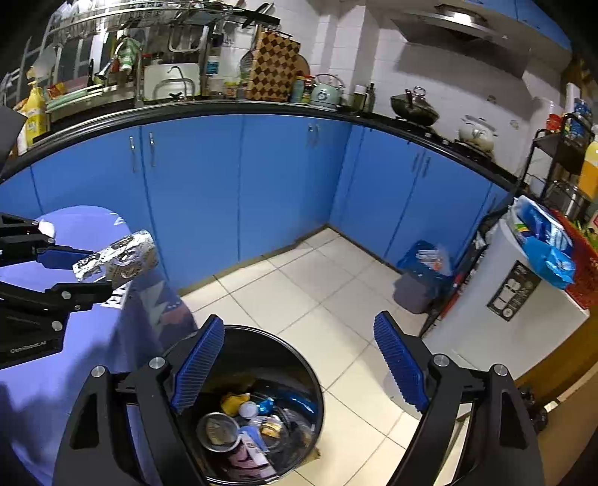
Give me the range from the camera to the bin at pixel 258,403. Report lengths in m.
about 0.384 metres
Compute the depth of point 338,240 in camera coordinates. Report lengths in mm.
about 1468 millimetres
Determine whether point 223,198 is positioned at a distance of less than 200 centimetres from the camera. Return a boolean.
true
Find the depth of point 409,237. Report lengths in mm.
about 1139 millimetres
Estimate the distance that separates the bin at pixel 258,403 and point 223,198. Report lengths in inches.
about 27.9 inches
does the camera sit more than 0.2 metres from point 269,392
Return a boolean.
true
